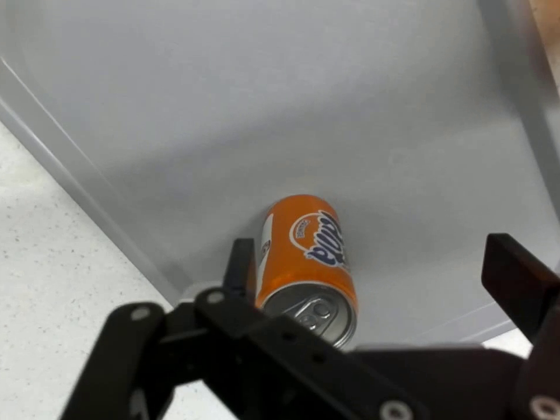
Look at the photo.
Q1. Does pixel (346, 178) or the can sit farther from the camera? Reply in plain English. If it isn't there, say none.
A1. Of pixel (346, 178) and the can, the more remote from the camera is pixel (346, 178).

